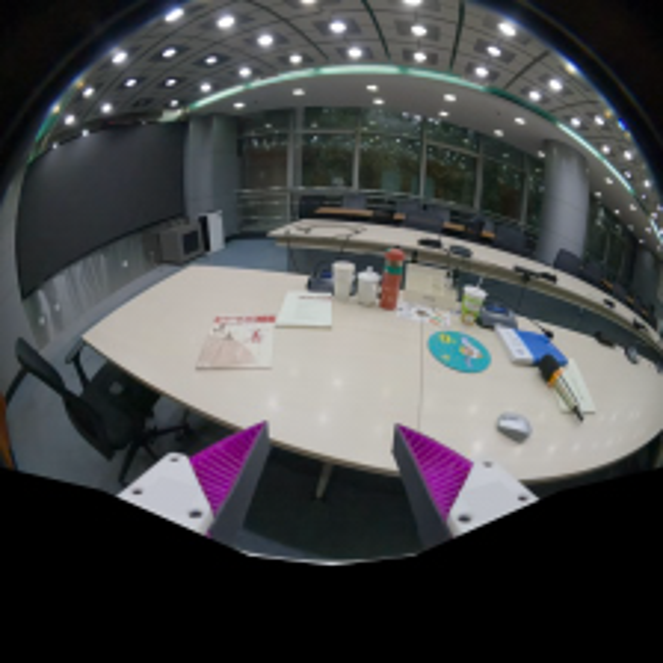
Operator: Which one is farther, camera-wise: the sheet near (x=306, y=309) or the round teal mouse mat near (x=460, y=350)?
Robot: The sheet.
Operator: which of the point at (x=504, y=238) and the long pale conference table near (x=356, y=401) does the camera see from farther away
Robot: The point at (x=504, y=238).
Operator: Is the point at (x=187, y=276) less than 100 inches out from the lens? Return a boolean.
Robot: True
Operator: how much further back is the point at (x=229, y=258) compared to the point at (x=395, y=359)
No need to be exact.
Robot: 123 inches.
